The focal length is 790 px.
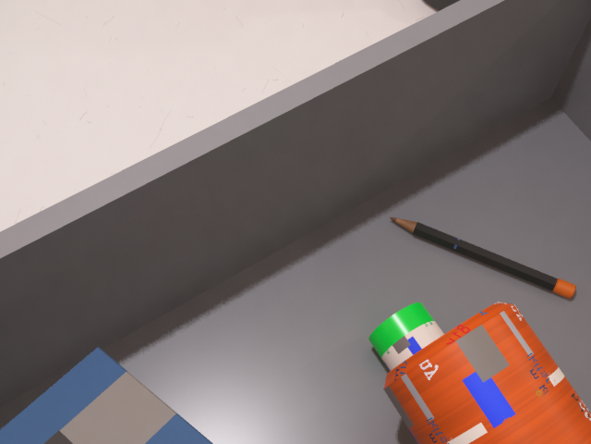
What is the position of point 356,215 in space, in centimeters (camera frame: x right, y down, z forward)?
(4.5, -0.5, 58.0)

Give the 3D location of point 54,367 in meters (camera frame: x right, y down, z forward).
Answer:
(-0.156, 0.094, 0.515)

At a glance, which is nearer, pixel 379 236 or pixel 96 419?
pixel 96 419

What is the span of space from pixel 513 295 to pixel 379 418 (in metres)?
0.130

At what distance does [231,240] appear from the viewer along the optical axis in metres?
0.510

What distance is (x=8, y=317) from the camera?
431 millimetres

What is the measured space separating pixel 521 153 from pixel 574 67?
2.88 inches

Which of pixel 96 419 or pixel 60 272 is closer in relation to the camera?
pixel 96 419

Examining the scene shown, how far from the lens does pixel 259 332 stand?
0.540 m

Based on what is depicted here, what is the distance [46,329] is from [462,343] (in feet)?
0.785

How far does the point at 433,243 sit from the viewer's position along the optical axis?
1.871 ft

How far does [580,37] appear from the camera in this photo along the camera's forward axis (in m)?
0.562

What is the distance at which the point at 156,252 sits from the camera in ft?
1.530

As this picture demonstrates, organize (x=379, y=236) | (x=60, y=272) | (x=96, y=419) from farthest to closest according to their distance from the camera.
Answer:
(x=379, y=236) > (x=60, y=272) > (x=96, y=419)

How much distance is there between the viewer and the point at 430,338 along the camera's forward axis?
496mm

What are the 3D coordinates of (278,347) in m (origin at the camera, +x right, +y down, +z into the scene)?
(-0.011, 0.084, 0.535)

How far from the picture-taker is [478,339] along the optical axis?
400 millimetres

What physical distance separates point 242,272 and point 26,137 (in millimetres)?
204

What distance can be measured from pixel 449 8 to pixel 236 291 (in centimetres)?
23.6

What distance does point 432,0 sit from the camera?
0.661m

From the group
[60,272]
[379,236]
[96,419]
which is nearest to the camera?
[96,419]

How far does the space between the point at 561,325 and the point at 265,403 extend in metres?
0.209
